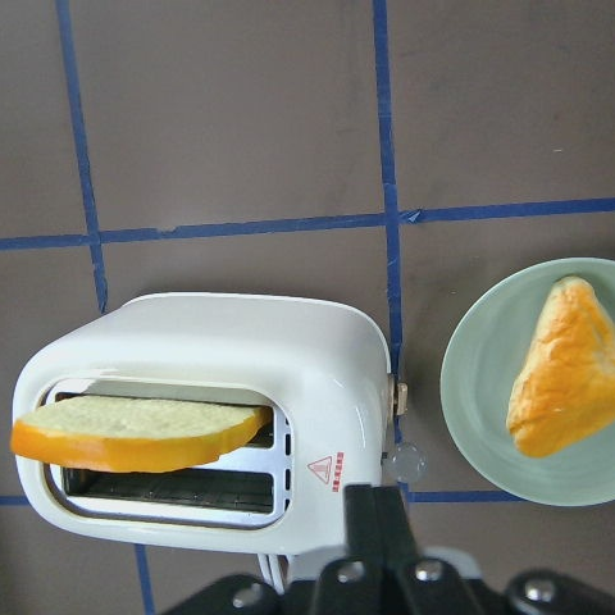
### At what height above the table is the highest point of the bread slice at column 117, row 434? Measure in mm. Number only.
226

